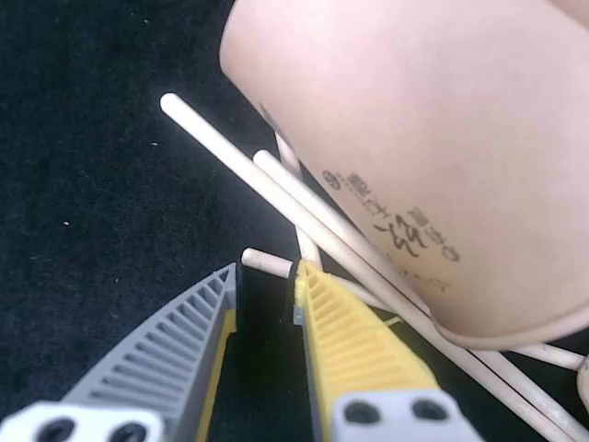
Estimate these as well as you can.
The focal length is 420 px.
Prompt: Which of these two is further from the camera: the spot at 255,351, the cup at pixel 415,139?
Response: the spot at 255,351

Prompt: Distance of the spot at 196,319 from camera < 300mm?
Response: yes

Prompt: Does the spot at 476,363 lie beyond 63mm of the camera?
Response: yes

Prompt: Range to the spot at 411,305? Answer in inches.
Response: 5.0in

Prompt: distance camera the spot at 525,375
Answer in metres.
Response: 0.136m

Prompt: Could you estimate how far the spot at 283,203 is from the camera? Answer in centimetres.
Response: 12.9cm

